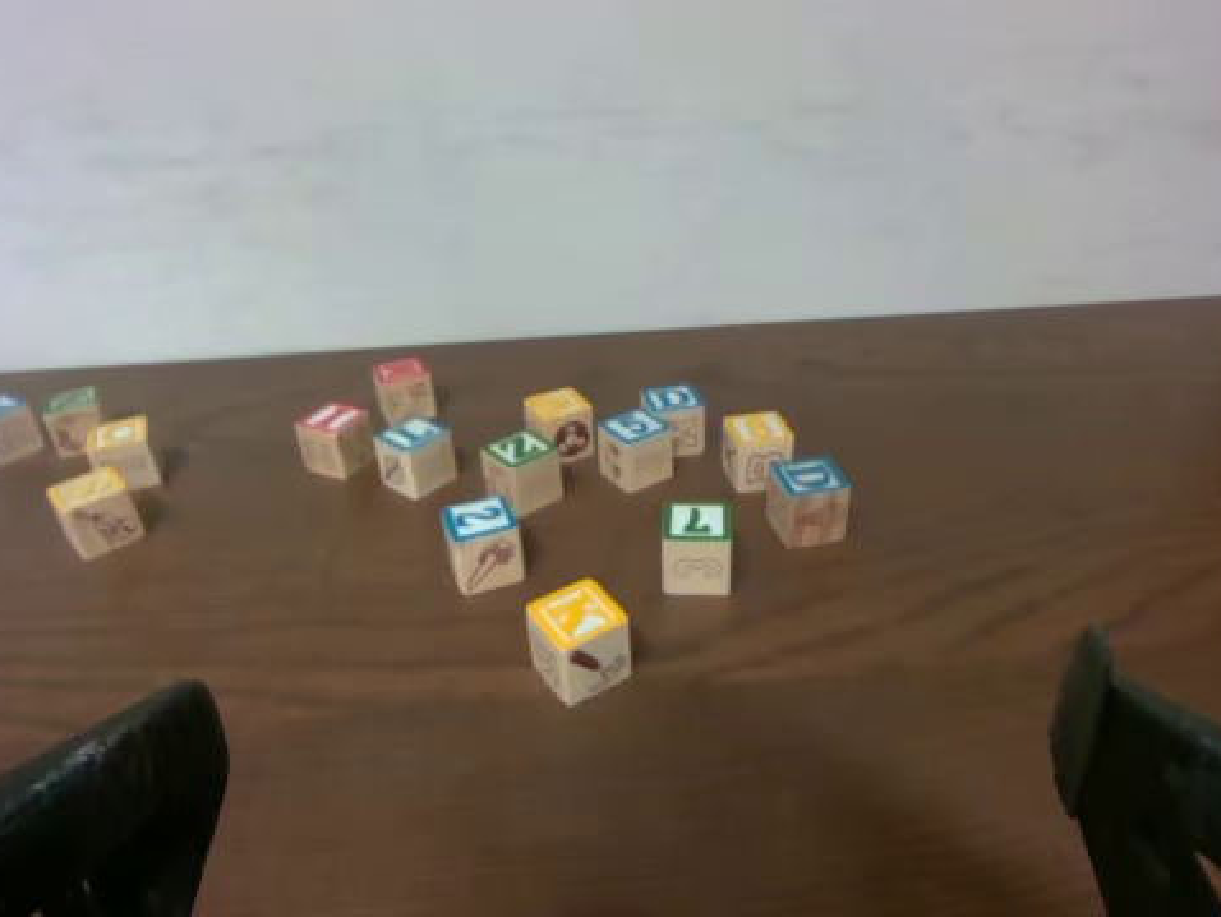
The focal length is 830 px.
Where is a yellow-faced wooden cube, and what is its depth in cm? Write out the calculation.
Position in the image: (759, 440)
Opposite edges: (758, 415), (758, 491)
Size in the image = 491 - 415 = 76 px
Physical size ≈ 4.0 cm
Depth = focal length × physical size / size in the image = 830 × 4.0 / 76 = 43.7 cm
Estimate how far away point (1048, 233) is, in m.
0.627
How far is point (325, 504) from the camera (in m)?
0.438
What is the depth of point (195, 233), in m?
0.564
